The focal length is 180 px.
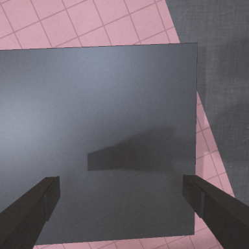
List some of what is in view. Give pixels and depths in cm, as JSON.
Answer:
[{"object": "box", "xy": [80, 135], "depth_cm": 17.8}]

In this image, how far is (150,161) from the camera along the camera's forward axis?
18.8cm

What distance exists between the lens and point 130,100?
0.583ft

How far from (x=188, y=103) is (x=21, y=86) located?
0.537ft

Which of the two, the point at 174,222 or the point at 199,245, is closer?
the point at 174,222

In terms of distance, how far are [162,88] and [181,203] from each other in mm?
124

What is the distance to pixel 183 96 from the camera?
0.182 m

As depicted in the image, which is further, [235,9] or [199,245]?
[199,245]

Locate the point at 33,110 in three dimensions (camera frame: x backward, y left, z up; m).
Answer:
(-0.170, 0.089, 0.014)

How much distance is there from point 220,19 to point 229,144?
15.7cm

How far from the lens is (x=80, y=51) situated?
0.167m

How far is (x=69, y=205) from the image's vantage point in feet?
0.612

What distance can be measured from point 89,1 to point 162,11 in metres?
0.087

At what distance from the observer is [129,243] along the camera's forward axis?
0.251 meters

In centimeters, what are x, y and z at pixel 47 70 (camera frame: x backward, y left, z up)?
(-16.7, 7.4, 5.2)

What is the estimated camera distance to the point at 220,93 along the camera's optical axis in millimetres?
236

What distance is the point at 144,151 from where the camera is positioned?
0.186 m
